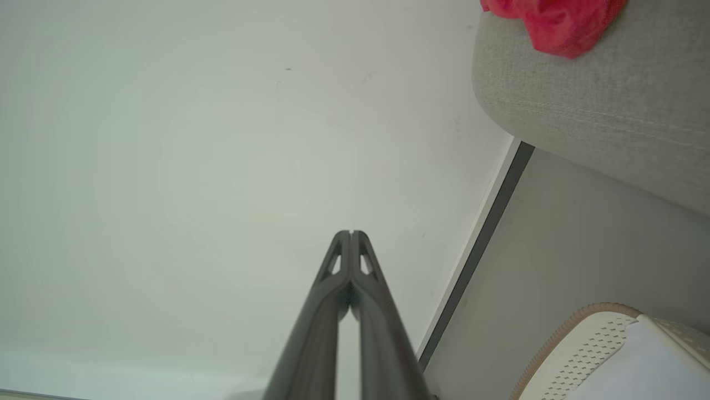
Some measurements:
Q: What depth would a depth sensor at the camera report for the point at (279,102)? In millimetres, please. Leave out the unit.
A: 566
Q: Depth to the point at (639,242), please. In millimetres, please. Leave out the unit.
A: 413
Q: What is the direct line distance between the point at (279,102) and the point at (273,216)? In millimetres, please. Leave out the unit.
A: 273
